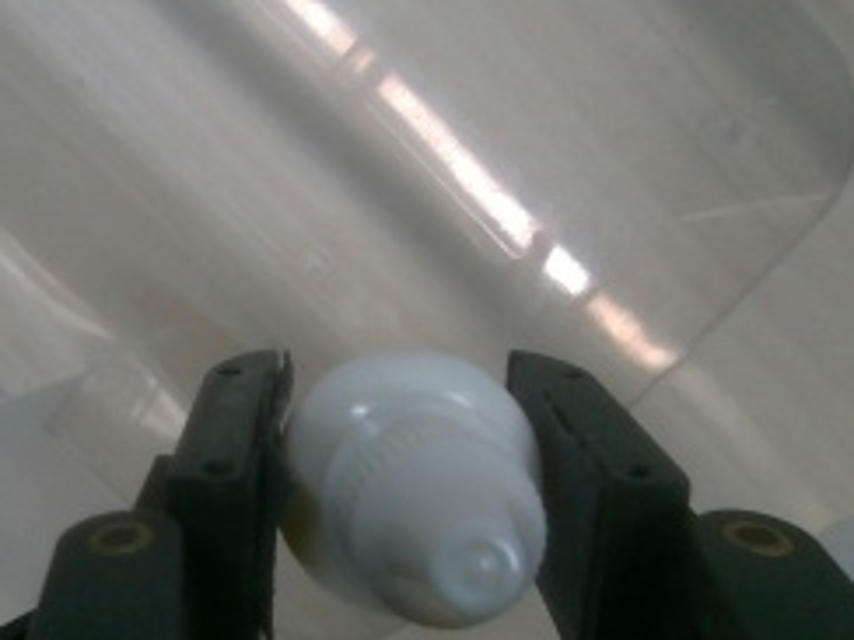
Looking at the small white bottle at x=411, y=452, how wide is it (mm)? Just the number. 26
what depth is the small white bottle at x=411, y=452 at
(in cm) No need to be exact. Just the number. 8
